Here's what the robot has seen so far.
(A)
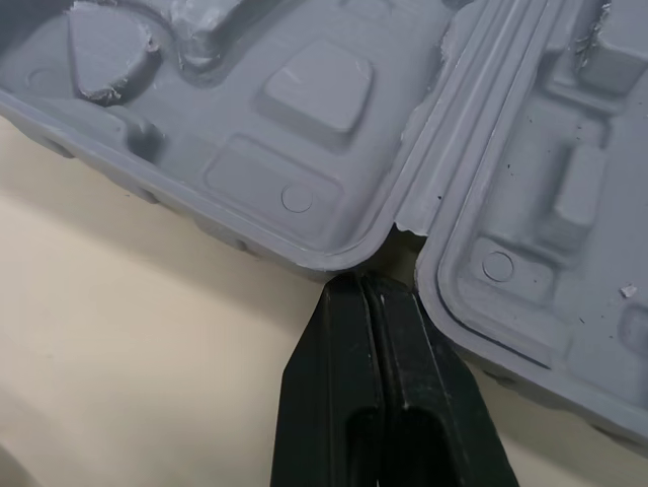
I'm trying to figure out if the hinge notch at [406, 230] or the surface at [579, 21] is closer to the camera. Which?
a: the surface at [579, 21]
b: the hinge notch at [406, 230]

b: the hinge notch at [406, 230]

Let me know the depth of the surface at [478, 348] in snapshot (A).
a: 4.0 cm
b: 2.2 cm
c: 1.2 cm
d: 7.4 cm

d: 7.4 cm

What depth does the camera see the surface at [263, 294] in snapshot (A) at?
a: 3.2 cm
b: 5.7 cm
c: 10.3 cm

c: 10.3 cm

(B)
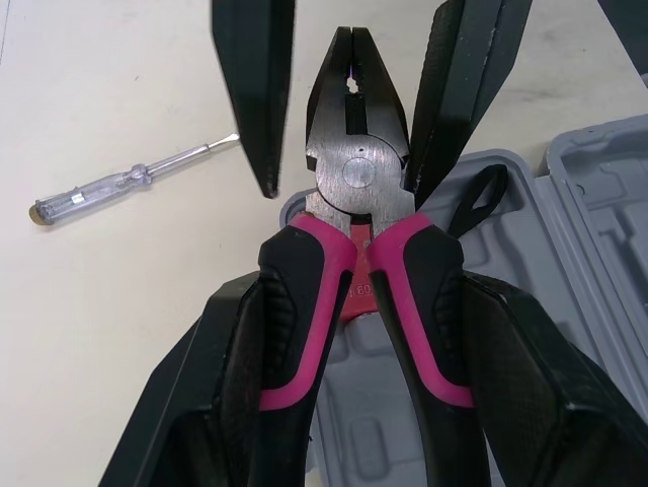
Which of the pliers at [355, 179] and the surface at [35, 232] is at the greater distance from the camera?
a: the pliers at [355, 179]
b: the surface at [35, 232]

b: the surface at [35, 232]

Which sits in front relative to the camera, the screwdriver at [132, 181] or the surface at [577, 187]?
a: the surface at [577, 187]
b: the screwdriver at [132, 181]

a: the surface at [577, 187]

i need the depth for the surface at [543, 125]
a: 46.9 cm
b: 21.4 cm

b: 21.4 cm

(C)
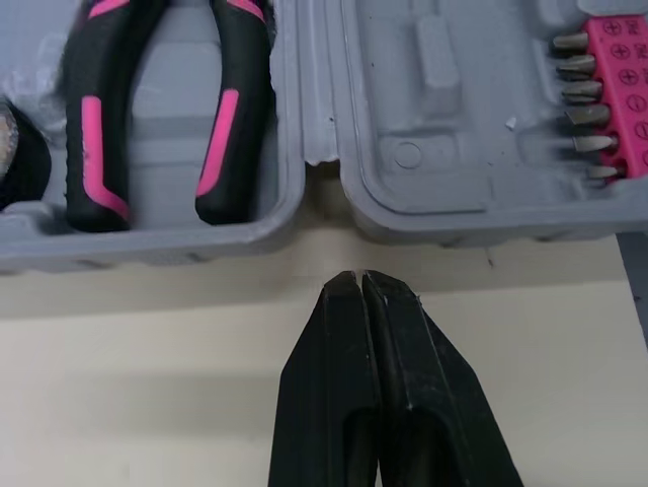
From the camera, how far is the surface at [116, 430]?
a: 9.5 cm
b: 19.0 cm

a: 9.5 cm

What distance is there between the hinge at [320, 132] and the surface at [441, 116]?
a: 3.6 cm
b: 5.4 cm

a: 3.6 cm

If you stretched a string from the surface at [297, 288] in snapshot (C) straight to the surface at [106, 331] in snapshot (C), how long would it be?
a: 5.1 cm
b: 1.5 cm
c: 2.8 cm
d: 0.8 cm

a: 5.1 cm

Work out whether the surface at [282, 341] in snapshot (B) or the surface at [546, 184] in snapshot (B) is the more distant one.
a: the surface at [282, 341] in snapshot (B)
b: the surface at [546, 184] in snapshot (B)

b: the surface at [546, 184] in snapshot (B)

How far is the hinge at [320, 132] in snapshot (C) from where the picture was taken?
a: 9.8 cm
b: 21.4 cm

a: 9.8 cm

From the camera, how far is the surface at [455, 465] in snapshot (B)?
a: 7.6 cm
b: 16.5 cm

a: 7.6 cm

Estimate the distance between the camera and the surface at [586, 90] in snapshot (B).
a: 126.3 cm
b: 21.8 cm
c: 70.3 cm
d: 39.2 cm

b: 21.8 cm

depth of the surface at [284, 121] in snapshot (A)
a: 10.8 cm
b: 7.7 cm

a: 10.8 cm

